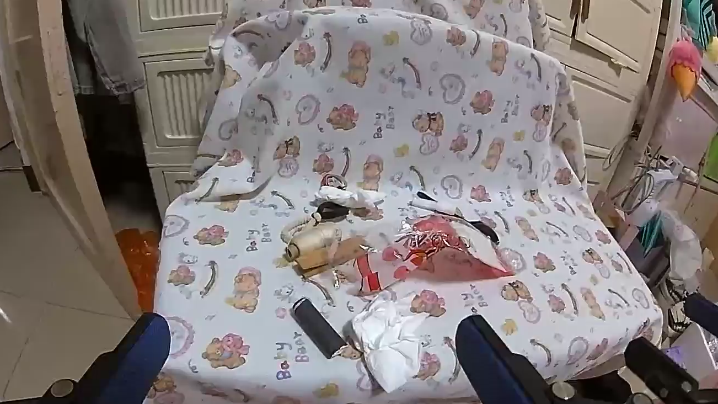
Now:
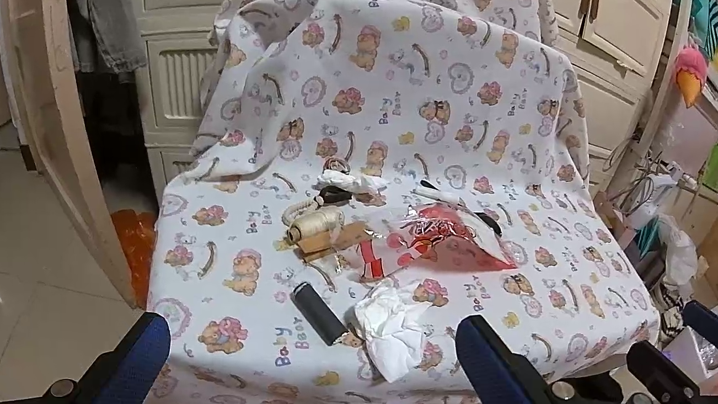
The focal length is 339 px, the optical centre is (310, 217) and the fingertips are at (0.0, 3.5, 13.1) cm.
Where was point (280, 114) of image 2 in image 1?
[276, 133]
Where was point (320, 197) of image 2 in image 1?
[318, 214]
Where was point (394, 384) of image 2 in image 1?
[393, 394]
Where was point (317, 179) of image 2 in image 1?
[314, 195]
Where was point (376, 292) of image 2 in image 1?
[373, 305]
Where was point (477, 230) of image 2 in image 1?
[472, 240]
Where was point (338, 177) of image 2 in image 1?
[335, 193]
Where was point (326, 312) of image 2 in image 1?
[324, 326]
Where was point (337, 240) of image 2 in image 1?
[334, 255]
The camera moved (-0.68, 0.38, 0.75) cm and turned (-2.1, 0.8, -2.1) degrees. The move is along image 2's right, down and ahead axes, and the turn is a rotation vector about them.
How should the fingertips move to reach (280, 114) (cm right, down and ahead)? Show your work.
In image 1: (276, 133)
Lens distortion: small
With the camera's turn undone = (276, 133) rotated by (2.1, -0.8, 2.1) degrees = (274, 118)
Parallax in x = 274 - 280 = -6 px, too small to triangulate
Estimated depth: about 32.2 cm
Right of the camera: about -2.9 cm
Down from the camera: about -10.1 cm
From the fingertips = (right, down, depth) - fingertips = (-2.9, -10.1, 32.2) - (0.0, 3.5, 13.1) = (-2.9, -13.6, 19.1) cm
Between the fingers? no
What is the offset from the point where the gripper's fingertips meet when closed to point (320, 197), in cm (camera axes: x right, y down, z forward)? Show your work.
In image 1: (318, 214)
Lens distortion: small
With the camera's turn undone = (318, 214) rotated by (2.1, -0.8, 2.1) degrees = (314, 202)
Parallax in x = 314 - 320 = -6 px, too small to triangulate
Estimated depth: about 33.3 cm
Right of the camera = (x - centre x) * depth / focal length = (320 - 310) * 33.3 / 339 = 1.0 cm
Down from the camera = (y - centre y) * depth / focal length = (197 - 217) * 33.3 / 339 = -2.0 cm
From the fingertips = (right, down, depth) - fingertips = (1.0, -2.0, 33.3) - (0.0, 3.5, 13.1) = (1.0, -5.5, 20.2) cm
Between the fingers? no
